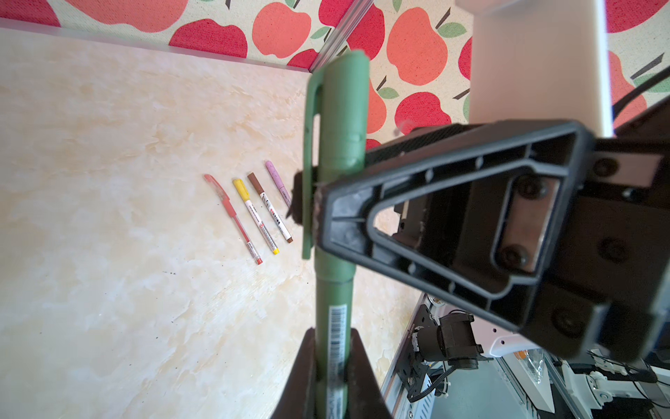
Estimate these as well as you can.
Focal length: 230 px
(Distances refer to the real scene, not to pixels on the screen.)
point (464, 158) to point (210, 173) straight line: 406 mm
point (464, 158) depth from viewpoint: 65 mm
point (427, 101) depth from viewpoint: 661 mm
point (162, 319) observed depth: 275 mm
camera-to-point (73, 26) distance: 366 mm
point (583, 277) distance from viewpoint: 76 mm
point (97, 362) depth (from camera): 231 mm
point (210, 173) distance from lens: 392 mm
